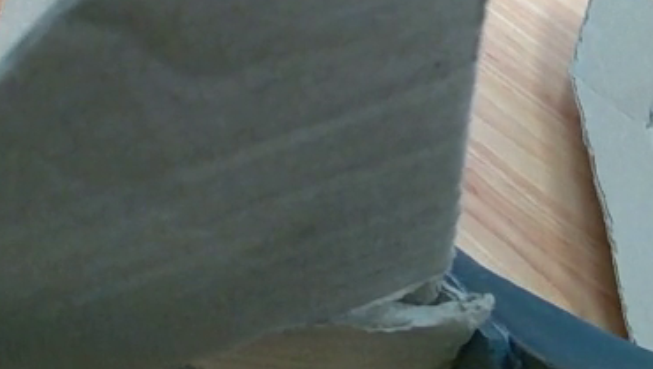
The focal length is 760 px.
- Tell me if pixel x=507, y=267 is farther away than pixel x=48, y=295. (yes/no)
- Yes
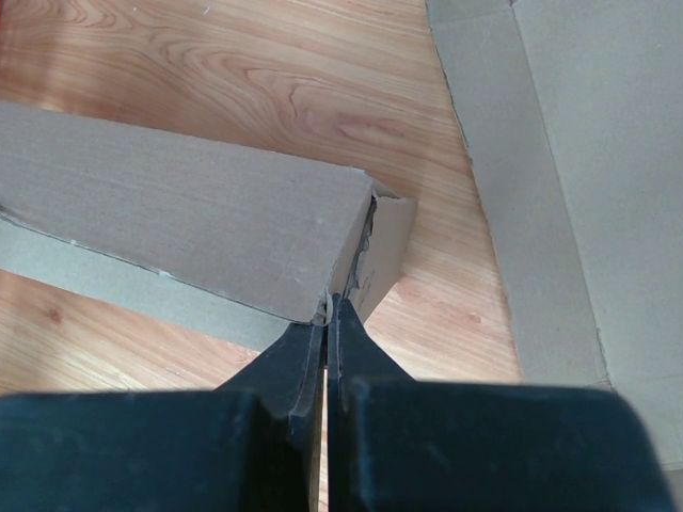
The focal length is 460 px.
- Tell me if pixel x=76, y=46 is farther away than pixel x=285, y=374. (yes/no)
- Yes
